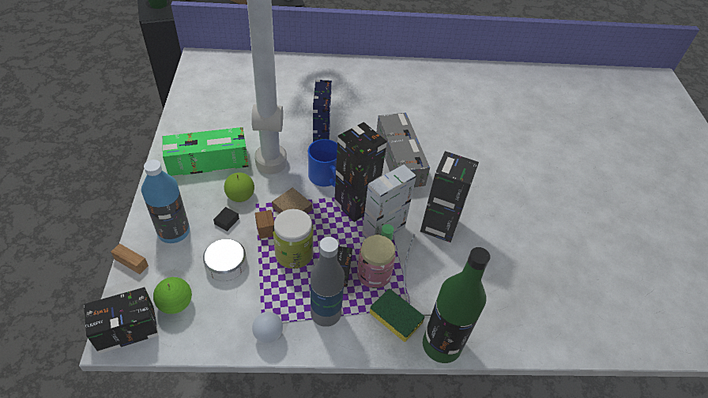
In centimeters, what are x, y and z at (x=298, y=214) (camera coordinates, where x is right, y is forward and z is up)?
(-11.1, 106.0, -3.1)

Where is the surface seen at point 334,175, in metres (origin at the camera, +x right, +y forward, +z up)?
(-0.044, 1.200, 0.052)

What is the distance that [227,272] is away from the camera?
1055 mm

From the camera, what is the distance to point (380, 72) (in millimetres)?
1563

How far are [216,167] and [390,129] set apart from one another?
427 millimetres

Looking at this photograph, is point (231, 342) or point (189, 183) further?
point (189, 183)

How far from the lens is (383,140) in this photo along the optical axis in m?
1.063

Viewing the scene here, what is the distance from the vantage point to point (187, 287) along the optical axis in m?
1.009

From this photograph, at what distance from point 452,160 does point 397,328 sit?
34.8cm

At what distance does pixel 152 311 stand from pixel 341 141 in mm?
485

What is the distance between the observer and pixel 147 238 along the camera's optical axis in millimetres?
1134

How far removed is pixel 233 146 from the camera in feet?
4.042

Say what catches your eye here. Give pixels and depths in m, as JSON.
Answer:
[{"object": "box", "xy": [357, 167], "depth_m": 1.065}, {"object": "sponge", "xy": [397, 314], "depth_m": 1.021}, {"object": "jar", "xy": [293, 238], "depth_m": 1.024}]

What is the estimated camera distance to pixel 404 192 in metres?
1.079

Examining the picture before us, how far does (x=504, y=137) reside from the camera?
1412 millimetres

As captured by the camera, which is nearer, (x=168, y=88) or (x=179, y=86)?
(x=179, y=86)

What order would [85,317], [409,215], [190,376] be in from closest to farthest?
[85,317], [409,215], [190,376]

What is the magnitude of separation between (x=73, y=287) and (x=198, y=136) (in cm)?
111.4
